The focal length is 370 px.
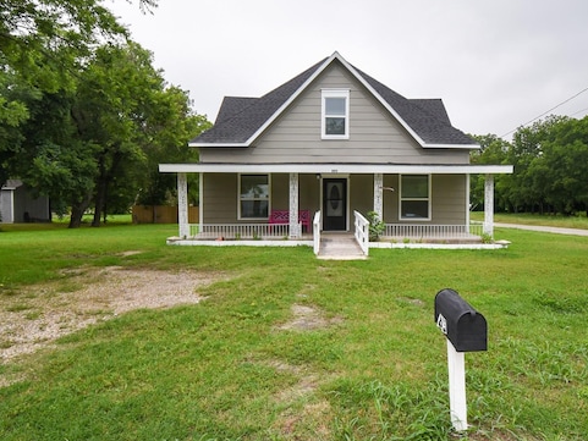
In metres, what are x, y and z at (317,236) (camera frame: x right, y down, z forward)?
(0.69, 0.44, 10.11)

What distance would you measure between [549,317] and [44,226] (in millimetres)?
31116

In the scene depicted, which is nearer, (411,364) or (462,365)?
(462,365)

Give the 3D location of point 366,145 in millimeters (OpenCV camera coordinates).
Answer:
(2690, -2739, 13151)

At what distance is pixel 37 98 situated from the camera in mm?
21536

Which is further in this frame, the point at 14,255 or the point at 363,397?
the point at 14,255

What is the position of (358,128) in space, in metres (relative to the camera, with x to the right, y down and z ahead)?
(2.42, -3.36, 13.14)

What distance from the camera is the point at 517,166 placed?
158 ft

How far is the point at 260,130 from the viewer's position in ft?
42.8

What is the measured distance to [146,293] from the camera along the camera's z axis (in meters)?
6.46

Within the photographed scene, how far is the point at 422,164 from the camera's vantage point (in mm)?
12858

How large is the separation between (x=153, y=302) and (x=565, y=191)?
46.3 metres

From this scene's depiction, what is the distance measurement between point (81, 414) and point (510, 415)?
123 inches

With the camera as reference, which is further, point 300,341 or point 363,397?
point 300,341

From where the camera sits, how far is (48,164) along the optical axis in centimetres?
2202

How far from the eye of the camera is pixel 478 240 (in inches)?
459

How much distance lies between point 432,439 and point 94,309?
5016 millimetres

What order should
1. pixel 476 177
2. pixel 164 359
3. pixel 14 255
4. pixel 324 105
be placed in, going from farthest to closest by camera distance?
pixel 476 177 > pixel 324 105 > pixel 14 255 > pixel 164 359

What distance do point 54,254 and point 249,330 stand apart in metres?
9.31

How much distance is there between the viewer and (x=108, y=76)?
8.37 m

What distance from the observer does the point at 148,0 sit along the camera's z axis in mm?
8628

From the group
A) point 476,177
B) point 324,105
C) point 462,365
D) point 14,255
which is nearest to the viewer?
point 462,365

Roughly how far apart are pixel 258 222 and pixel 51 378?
10439 millimetres
